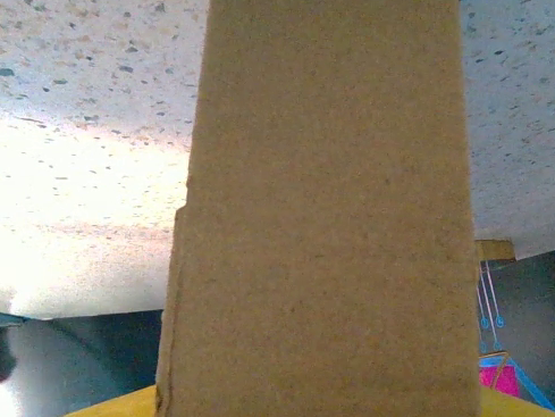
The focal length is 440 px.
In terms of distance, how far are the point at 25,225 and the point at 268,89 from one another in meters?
0.22

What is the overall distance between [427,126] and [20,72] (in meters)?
0.10

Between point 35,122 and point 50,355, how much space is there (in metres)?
0.79

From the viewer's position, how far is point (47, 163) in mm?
167

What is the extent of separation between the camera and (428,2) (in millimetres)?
66

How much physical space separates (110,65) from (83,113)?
0.090 feet

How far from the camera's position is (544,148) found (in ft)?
0.65

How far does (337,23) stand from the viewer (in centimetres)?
6.5

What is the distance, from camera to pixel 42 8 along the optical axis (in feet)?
0.32

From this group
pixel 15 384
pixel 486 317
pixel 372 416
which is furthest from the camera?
pixel 15 384

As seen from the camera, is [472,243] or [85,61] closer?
[472,243]

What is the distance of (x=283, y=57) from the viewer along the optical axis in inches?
2.54

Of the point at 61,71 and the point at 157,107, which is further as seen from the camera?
the point at 157,107

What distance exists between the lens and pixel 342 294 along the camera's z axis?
55 mm

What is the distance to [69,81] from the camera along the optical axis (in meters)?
0.12

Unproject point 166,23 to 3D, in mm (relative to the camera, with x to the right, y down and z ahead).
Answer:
(-25, -41, 103)

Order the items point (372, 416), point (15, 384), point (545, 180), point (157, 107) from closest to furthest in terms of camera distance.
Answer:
point (372, 416)
point (157, 107)
point (545, 180)
point (15, 384)

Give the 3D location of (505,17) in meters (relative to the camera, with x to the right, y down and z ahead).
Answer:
(0.057, -0.048, 0.108)

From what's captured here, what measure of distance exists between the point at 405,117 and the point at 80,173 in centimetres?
15.2

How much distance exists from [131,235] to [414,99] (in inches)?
9.67

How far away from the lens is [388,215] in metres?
0.06

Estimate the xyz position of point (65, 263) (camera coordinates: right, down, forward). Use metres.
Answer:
(-0.158, 0.041, 0.338)

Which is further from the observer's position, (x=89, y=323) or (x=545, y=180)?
(x=89, y=323)
